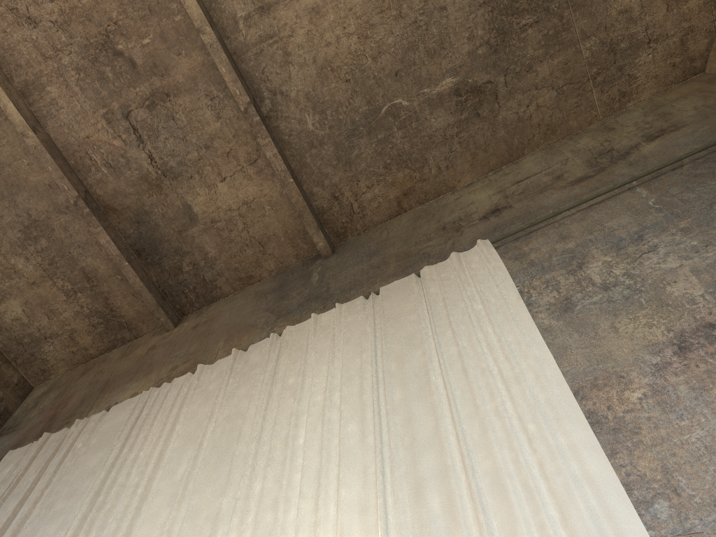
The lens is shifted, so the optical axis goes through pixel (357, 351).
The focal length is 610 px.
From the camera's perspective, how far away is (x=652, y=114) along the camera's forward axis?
29.1 ft

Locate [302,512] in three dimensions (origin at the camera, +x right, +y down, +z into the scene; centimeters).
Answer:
(-45, 129, 494)

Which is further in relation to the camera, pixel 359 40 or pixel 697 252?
pixel 359 40

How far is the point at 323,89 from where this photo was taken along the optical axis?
9389mm

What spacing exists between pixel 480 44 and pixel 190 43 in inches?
169

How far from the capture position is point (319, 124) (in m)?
9.64

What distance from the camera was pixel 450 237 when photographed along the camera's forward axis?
8616 millimetres

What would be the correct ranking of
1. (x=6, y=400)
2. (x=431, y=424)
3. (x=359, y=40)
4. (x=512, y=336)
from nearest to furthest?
(x=431, y=424) < (x=512, y=336) < (x=359, y=40) < (x=6, y=400)

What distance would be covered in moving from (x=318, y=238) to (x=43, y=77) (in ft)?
15.7

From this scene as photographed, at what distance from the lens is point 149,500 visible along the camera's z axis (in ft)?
20.8

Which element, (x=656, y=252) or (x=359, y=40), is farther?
(x=359, y=40)

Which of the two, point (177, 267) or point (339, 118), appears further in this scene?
point (177, 267)

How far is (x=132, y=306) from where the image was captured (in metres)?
11.2

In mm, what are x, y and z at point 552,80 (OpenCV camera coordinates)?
(2957, -4113, 9331)

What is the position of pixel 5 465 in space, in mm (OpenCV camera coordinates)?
(-5100, 1644, 8884)

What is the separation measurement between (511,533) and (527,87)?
25.3 ft

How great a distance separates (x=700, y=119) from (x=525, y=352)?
4.99 meters

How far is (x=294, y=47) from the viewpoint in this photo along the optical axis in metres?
9.10

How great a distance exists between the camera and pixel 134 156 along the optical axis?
988 cm

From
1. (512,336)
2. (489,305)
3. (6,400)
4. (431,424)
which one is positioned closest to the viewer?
(431,424)

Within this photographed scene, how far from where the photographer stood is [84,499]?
271 inches

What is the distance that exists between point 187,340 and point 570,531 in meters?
7.83

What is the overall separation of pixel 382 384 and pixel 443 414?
1028 mm
